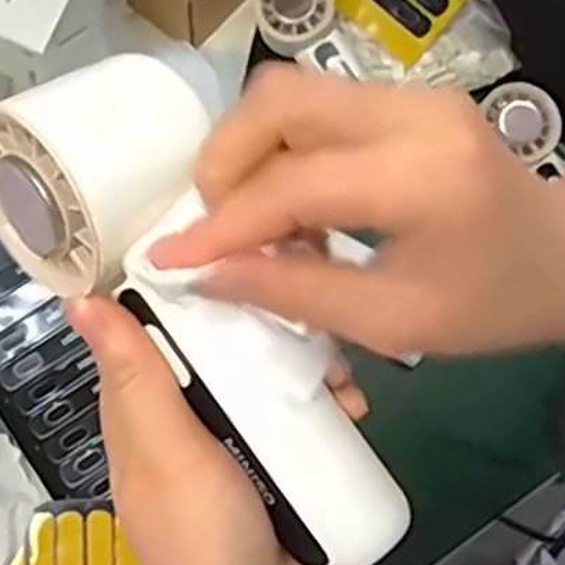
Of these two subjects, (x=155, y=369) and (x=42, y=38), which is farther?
(x=42, y=38)

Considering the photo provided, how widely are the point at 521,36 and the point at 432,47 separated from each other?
0.063m

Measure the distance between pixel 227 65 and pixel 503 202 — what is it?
19.82 inches

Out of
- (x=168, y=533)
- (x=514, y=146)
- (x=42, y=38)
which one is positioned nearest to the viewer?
(x=168, y=533)

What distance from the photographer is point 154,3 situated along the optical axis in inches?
25.89

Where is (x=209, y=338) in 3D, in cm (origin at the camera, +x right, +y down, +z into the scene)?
(-1.9, 1.5, 23.5)

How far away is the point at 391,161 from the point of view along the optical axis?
209 mm

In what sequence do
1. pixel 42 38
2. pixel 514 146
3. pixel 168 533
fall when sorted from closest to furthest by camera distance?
pixel 168 533 → pixel 42 38 → pixel 514 146

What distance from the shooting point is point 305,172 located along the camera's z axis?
213 mm

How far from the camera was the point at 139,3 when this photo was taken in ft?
2.218

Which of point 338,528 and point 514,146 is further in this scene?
point 514,146

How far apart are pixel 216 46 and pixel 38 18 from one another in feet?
0.616

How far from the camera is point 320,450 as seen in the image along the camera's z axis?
240mm

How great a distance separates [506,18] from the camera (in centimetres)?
66.6

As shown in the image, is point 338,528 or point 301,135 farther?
point 338,528

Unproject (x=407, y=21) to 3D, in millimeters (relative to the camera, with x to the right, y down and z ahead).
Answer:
(92, -193, 665)

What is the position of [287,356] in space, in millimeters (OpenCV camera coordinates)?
(1, 19, 239)

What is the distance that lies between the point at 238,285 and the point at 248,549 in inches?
2.82

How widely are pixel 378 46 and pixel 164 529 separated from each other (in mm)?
517

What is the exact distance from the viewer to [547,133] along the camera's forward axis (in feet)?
2.127

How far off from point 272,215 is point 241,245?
0.038ft

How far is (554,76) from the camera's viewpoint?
67.5 cm

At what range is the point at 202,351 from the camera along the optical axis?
236mm
